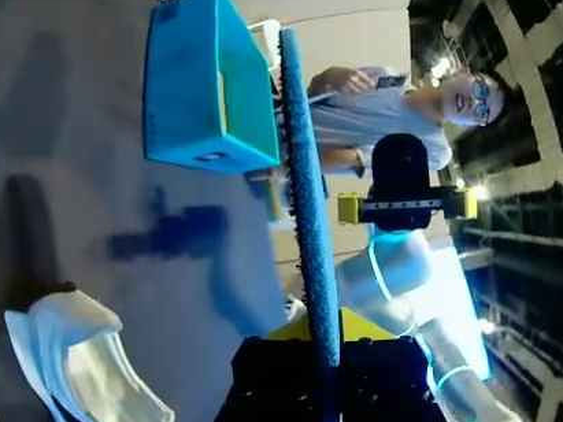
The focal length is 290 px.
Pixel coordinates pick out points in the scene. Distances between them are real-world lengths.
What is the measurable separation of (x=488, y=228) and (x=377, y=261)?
216.00 inches

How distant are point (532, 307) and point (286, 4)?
5.495m

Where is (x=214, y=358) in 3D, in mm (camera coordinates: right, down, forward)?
(-140, 283, 502)

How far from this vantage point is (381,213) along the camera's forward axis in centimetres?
30.3

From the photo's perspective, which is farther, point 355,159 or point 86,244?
point 355,159

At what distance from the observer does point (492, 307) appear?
4453mm

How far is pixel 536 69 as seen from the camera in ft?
8.177

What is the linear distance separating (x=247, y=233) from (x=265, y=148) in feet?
0.824

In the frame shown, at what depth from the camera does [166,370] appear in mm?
361

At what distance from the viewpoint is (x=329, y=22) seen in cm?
209.4

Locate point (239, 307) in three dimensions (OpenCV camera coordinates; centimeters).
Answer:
(-10.9, 23.4, 67.9)

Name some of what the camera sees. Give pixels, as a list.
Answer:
- shoe (89, 377)
- insole (308, 193)

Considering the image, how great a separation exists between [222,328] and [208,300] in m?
0.076

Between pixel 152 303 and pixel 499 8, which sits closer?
pixel 152 303

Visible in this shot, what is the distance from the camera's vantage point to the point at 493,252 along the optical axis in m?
4.371

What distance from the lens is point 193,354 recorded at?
1.461ft

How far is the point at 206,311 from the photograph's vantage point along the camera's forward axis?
1.717 ft

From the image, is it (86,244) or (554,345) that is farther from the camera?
(554,345)
